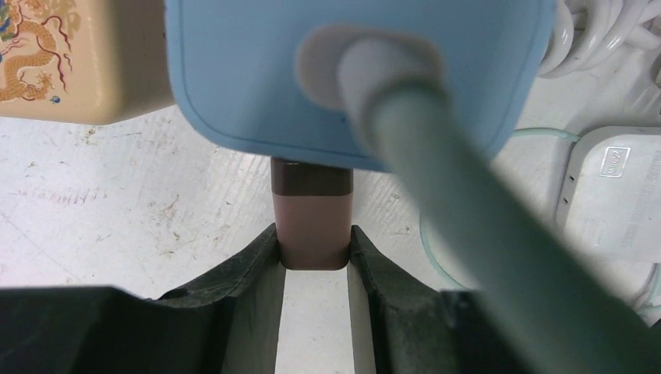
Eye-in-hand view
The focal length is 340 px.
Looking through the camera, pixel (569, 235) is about 17 cm away.
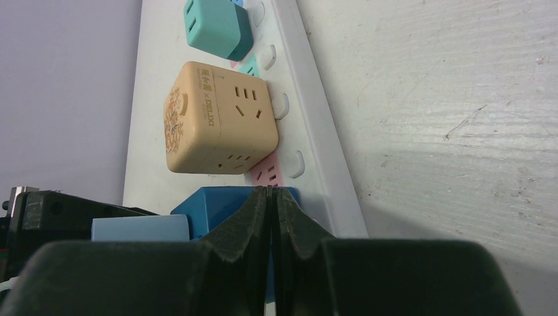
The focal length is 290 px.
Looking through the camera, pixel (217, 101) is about 17 cm away.
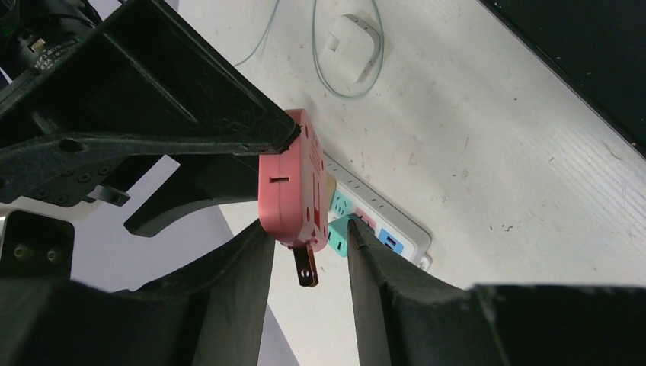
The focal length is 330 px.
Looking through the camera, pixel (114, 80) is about 13 cm away.
